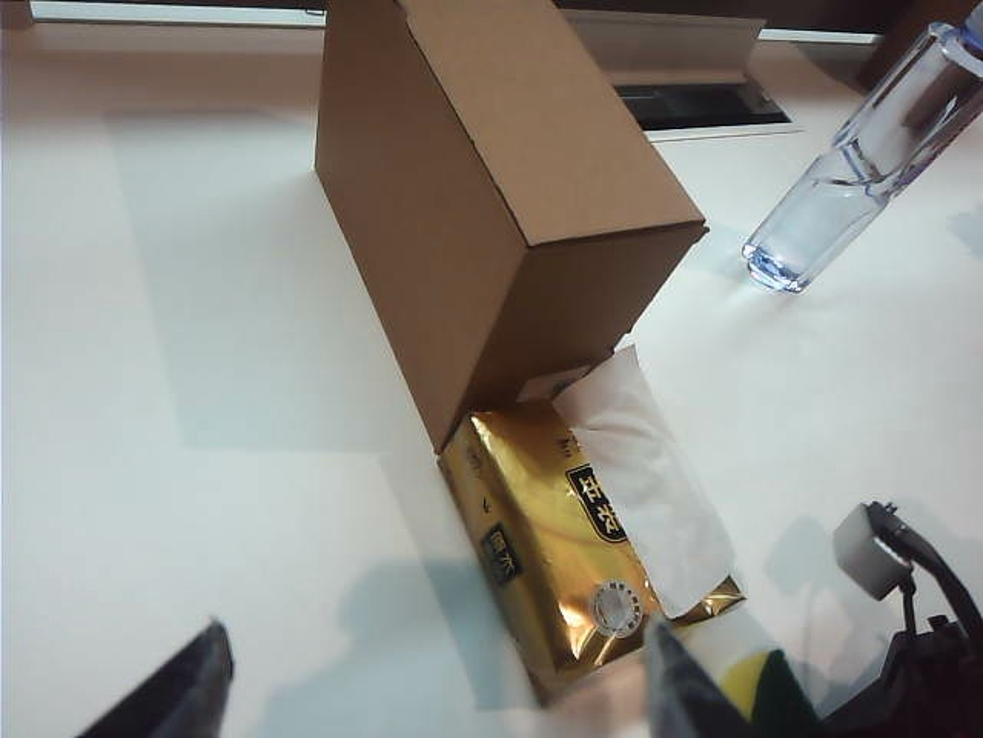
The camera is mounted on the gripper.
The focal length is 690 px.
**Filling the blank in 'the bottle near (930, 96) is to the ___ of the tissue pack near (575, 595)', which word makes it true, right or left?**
right

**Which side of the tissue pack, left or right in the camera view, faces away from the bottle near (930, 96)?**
left

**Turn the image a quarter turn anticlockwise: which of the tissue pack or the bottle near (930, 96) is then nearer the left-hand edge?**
the bottle

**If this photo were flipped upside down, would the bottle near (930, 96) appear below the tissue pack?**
yes

